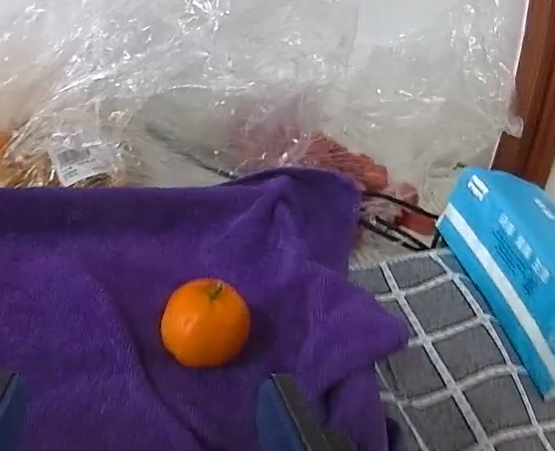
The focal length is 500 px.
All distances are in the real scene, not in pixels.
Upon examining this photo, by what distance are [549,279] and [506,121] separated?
203mm

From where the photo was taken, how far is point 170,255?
30.3 cm

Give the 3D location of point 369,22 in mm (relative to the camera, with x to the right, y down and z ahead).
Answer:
(100, -197, 464)

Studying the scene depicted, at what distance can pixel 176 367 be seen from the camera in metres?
0.231

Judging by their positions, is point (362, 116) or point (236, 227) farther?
point (362, 116)

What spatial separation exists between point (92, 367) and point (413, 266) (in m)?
0.213

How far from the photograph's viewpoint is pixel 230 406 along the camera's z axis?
0.220m

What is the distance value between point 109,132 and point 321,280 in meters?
0.177

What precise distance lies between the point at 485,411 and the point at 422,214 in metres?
0.189

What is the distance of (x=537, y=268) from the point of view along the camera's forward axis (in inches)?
10.53

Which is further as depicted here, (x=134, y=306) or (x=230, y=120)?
(x=230, y=120)

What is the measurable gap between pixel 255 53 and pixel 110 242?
15.1 centimetres

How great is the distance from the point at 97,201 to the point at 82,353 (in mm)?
110

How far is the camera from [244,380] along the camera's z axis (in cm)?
23.5

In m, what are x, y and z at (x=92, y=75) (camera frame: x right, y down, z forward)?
(-0.124, -0.107, 0.322)

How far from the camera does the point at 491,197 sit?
311 mm

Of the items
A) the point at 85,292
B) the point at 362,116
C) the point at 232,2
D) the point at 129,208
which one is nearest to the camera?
the point at 232,2

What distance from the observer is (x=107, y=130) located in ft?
1.063

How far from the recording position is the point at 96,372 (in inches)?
8.62

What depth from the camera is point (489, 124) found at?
42.4 cm

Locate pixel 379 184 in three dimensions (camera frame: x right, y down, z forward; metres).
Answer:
(0.081, -0.031, 0.385)

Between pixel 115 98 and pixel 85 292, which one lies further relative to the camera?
pixel 115 98

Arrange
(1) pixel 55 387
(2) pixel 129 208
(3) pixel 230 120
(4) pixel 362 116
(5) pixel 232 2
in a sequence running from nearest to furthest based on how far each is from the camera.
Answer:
(1) pixel 55 387 < (5) pixel 232 2 < (2) pixel 129 208 < (3) pixel 230 120 < (4) pixel 362 116
